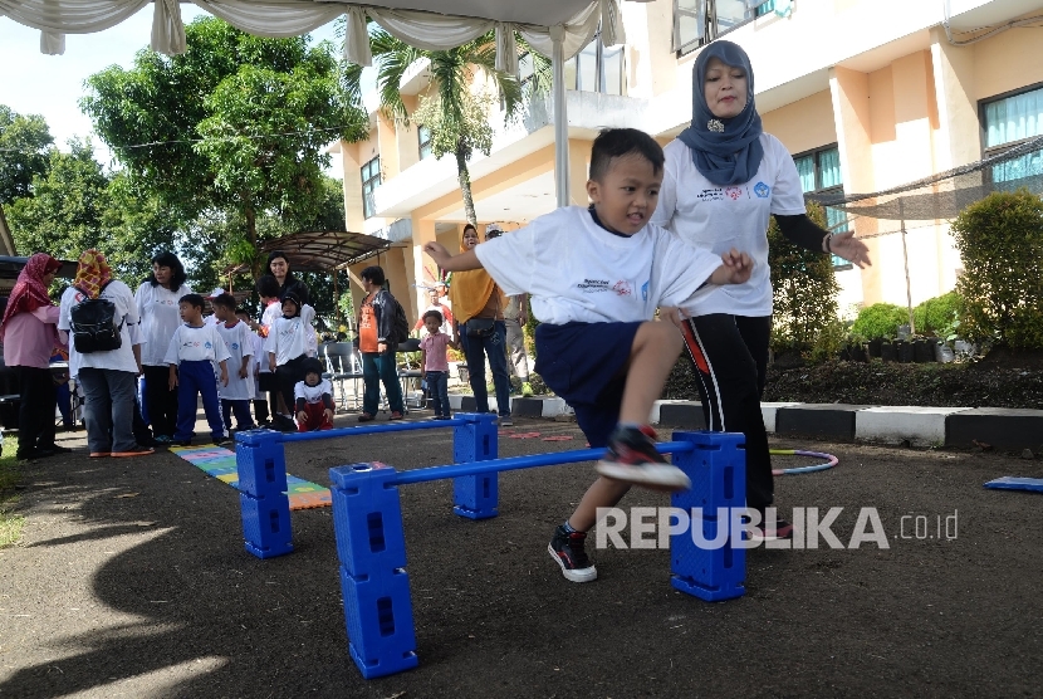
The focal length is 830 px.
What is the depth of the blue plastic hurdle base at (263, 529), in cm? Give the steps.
Edge pixels: (266, 496), (266, 558)
Real span ≈ 27.6 cm
Span in pixels = 558 − 496 = 62 px
Depth = focal length × real span / span in pixels = 830 × 27.6 / 62 = 369.5 cm
